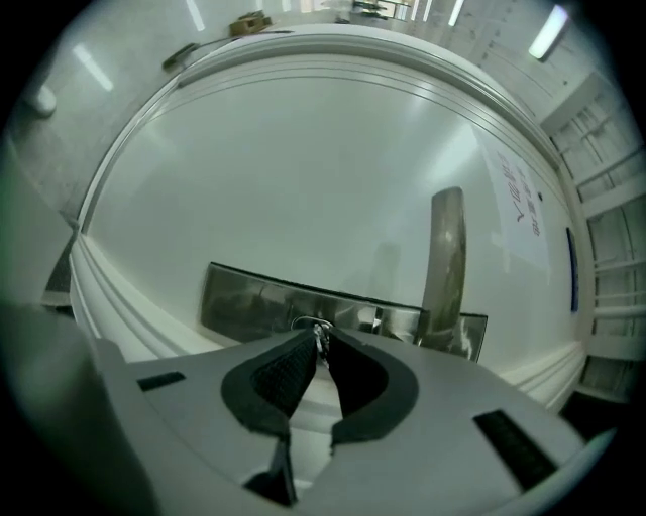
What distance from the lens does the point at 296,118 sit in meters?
0.186

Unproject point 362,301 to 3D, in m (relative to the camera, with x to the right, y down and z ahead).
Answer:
(0.036, 0.042, 0.133)

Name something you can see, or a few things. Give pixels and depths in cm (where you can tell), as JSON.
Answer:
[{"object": "metal plate", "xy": [252, 299], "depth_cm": 13.3}, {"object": "key", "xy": [321, 330]}, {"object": "white door", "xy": [302, 151], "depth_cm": 17.0}]

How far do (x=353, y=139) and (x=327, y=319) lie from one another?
22.1cm

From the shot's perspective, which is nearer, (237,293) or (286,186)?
(237,293)

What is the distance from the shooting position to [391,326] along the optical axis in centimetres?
12.6

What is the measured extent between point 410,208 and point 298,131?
0.182 m

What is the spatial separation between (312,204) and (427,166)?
0.546 feet

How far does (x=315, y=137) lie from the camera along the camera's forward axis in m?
0.175

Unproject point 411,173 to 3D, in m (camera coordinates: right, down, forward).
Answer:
(0.111, -0.103, 0.163)

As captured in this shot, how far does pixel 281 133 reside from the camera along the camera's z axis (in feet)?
0.587

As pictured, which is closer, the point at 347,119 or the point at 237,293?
the point at 237,293

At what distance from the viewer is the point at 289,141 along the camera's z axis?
0.573 feet

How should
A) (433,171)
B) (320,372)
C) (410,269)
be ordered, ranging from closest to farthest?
1. (320,372)
2. (410,269)
3. (433,171)

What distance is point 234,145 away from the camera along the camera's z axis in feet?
0.584

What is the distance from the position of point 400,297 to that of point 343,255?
0.227ft

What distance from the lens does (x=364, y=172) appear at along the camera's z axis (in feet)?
0.533

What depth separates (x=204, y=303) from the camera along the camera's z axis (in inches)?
5.31
